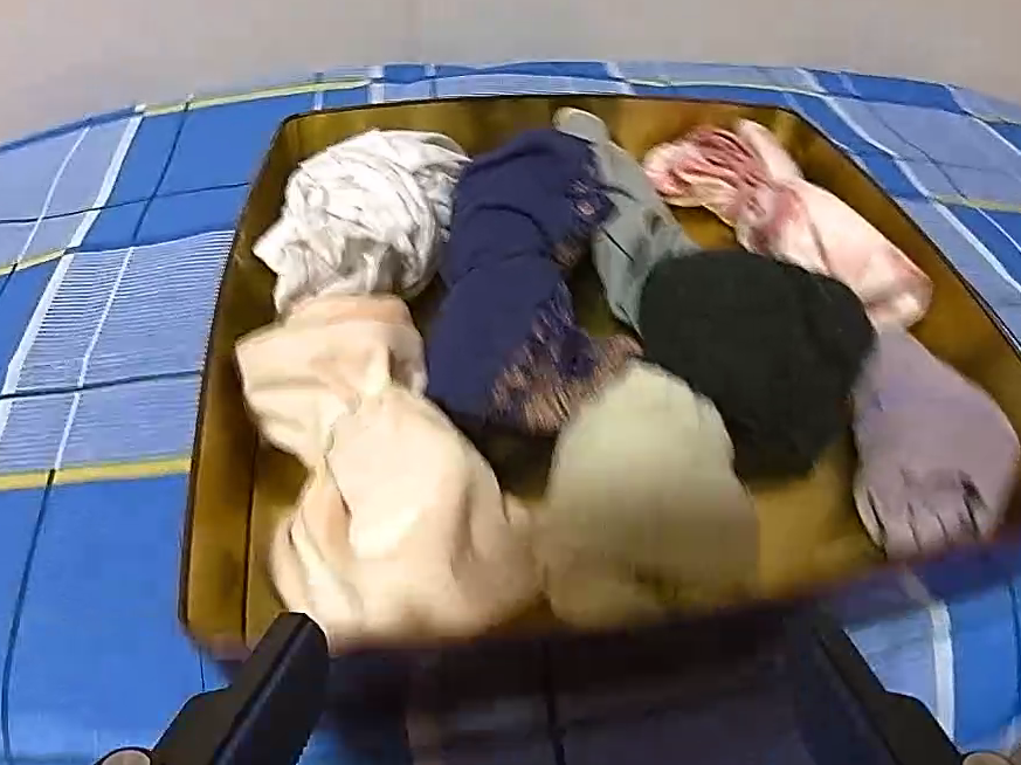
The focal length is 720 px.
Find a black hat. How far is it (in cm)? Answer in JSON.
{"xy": [758, 333], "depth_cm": 24.1}
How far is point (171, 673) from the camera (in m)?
0.19
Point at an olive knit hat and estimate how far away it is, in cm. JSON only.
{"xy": [647, 509], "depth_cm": 18.9}
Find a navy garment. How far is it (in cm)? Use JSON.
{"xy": [512, 275], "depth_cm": 25.1}
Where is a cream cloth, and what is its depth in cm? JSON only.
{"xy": [384, 474], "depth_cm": 19.1}
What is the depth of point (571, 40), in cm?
49.9
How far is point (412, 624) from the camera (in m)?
0.17
